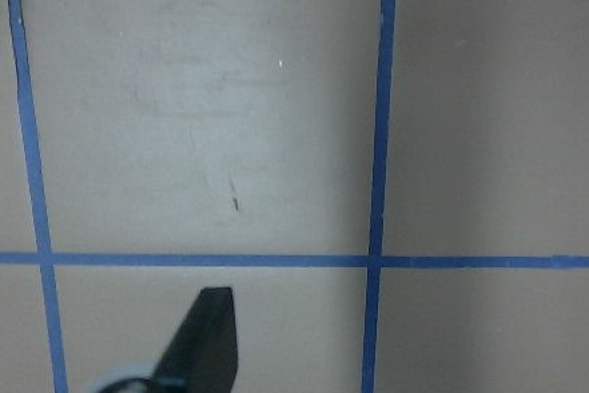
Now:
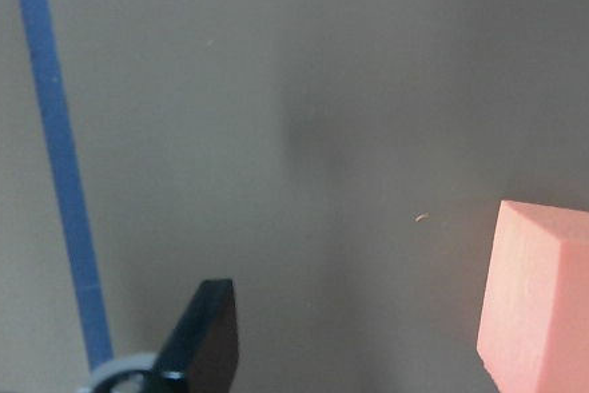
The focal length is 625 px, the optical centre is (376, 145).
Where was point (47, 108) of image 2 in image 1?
out of view
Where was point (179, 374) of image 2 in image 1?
on the gripper
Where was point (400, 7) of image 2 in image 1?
out of view
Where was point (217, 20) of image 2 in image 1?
out of view
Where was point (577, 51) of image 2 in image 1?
out of view
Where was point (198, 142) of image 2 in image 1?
out of view
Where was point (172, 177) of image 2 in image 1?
out of view
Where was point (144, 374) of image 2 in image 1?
on the gripper
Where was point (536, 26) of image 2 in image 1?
out of view
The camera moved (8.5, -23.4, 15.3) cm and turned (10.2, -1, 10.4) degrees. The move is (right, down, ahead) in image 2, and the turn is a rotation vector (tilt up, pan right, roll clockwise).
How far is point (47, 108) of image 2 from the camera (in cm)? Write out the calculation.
Match in image 1: out of view, so can't triangulate
Depth ≈ 24.0 cm
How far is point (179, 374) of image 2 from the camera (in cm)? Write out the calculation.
Match in image 1: it moves with the camera, so can't triangulate
Depth ≈ 10.8 cm
